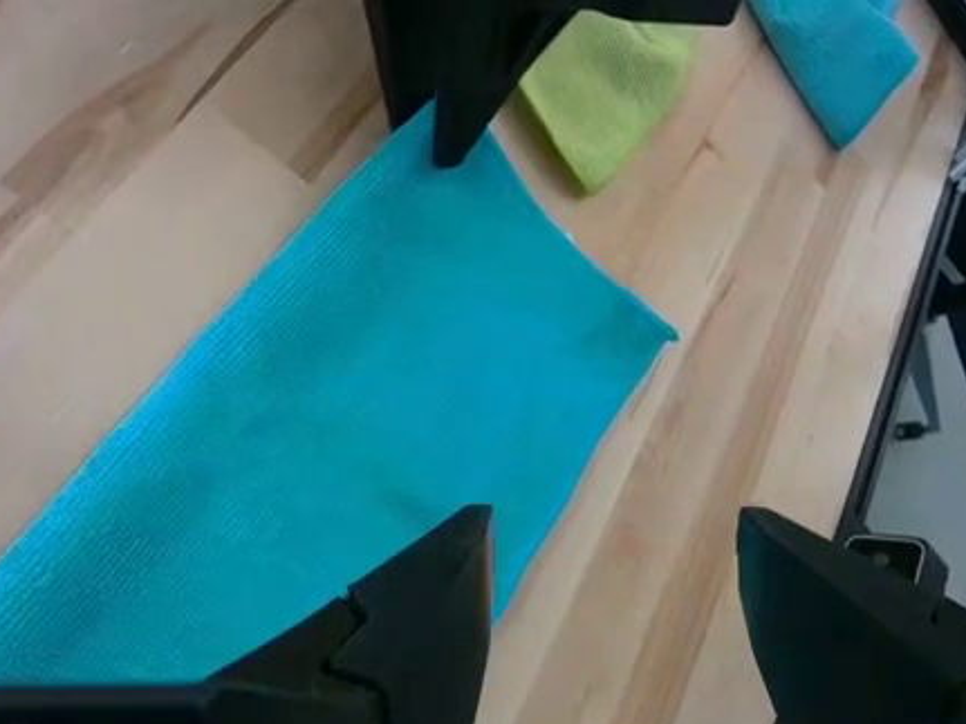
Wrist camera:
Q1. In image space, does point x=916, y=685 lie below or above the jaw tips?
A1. Below.

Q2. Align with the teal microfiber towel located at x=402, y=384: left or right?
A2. Left.

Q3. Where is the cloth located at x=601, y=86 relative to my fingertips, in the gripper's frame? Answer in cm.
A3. Right by 1.2 centimetres, then up by 8.2 centimetres, then forward by 26.8 centimetres.

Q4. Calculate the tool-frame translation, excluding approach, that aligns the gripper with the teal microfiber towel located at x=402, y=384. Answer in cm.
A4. Left by 6.6 centimetres, then down by 2.8 centimetres.

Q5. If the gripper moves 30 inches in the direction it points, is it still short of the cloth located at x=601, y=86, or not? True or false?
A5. False.

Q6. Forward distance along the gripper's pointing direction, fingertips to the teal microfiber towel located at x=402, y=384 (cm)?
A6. 16.1 centimetres.

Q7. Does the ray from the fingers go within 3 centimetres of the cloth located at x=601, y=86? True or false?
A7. False.

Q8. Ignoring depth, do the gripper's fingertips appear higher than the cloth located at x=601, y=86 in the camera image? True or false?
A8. False.

